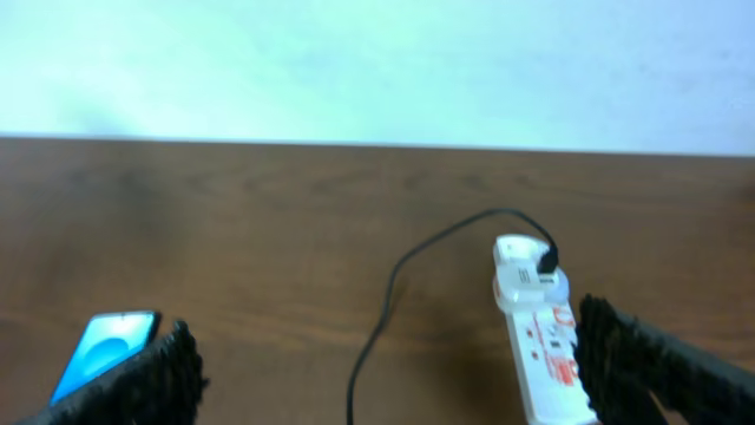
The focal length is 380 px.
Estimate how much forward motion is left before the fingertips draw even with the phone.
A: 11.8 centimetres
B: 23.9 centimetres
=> B
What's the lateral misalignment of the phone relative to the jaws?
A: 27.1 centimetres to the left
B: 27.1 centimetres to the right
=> A
